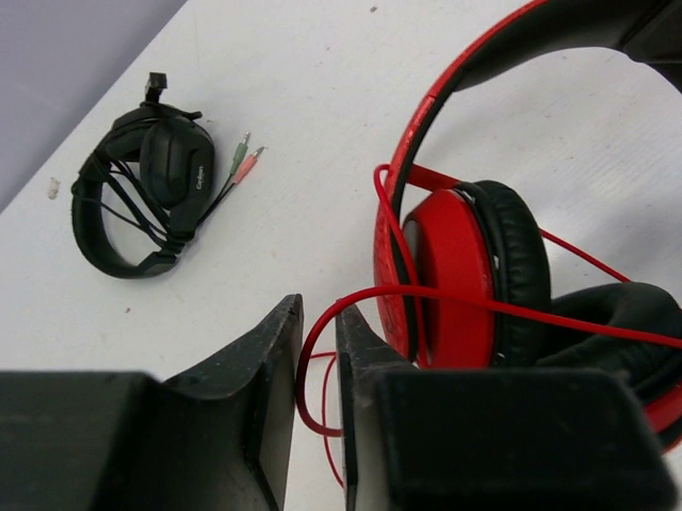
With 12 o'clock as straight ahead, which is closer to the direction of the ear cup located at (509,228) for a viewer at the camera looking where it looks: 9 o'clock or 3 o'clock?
3 o'clock
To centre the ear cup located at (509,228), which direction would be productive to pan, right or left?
right
